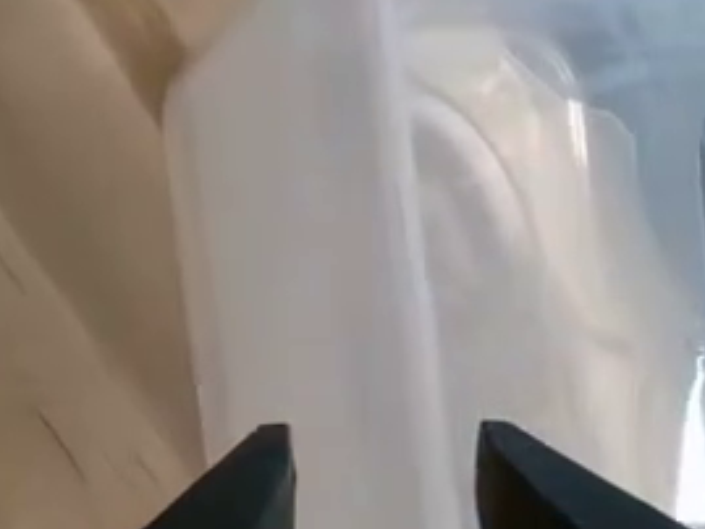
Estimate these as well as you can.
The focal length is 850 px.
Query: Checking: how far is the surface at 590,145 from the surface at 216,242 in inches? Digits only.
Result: 5.5
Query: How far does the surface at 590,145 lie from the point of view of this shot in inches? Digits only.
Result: 11.7
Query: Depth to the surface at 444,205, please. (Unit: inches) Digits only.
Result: 10.2
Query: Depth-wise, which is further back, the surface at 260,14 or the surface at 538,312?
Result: surface at 538,312
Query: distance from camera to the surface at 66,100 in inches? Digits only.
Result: 8.2
